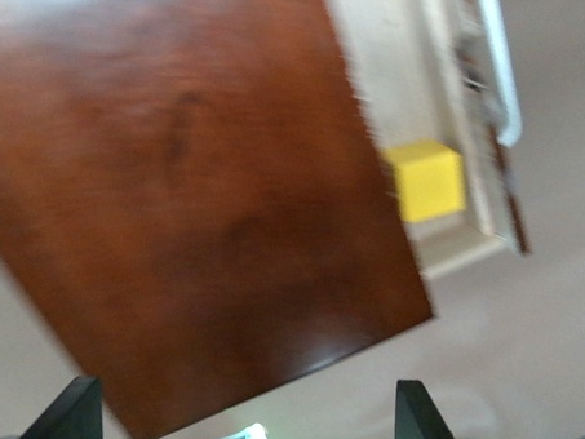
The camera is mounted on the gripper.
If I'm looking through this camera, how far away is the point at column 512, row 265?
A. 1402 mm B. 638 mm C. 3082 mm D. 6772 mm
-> B.
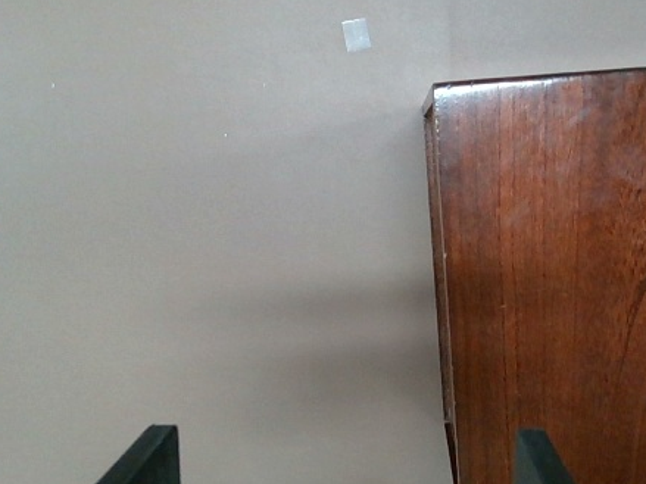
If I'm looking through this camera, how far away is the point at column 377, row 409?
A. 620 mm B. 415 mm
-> A.
